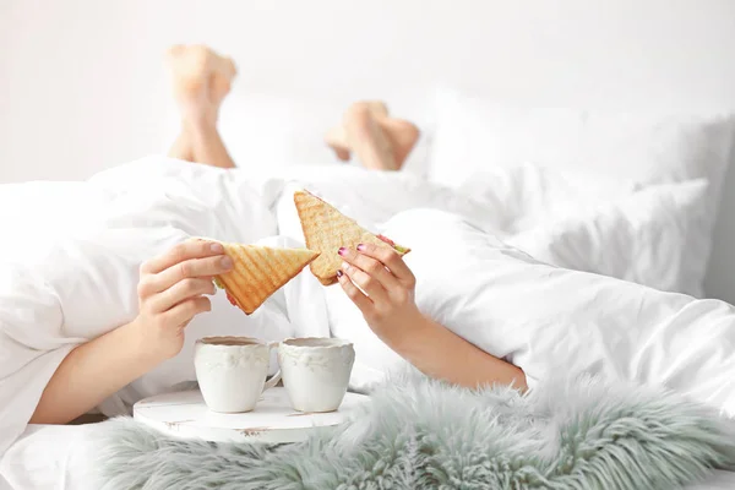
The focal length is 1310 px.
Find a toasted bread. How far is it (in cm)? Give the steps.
Pixel: (332, 235)
Edges: (294, 202), (404, 254)
Size in pixels = √((404 − 294)² + (254 − 202)²) = 122 px
Physical size ≈ 14.9 cm
Distance from the camera = focal length × physical size / size in pixels = 1310 × 14.9 / 122 = 160.0 cm
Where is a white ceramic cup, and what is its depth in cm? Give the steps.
Pixel: (233, 371)
Edges: (194, 363), (277, 381)
Size in pixels = √((277 − 194)² + (381 − 363)²) = 85 px
Physical size ≈ 9.7 cm
Distance from the camera = focal length × physical size / size in pixels = 1310 × 9.7 / 85 = 149.5 cm
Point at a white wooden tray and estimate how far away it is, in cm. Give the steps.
Pixel: (240, 424)
Edges: (135, 417), (363, 402)
Size in pixels = √((363 − 135)² + (417 − 402)²) = 228 px
Physical size ≈ 25.5 cm
Distance from the camera = focal length × physical size / size in pixels = 1310 × 25.5 / 228 = 146.5 cm
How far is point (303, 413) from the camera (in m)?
1.503
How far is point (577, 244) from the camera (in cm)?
225.2
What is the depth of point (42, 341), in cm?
160.3
